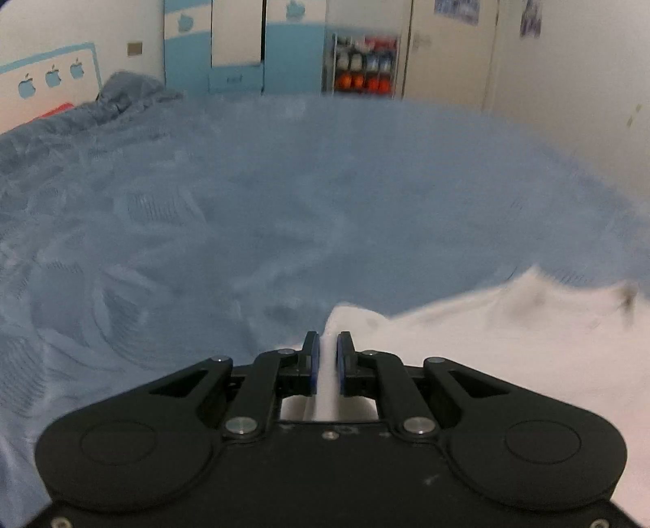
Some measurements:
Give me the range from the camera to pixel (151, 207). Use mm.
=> 311 mm
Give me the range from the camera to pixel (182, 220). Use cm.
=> 28.9 cm
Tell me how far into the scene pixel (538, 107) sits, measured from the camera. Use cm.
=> 146.0 cm
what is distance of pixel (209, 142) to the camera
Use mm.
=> 504 mm
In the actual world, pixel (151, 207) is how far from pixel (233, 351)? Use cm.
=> 24.1 cm
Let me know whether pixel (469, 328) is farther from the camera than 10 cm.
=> Yes
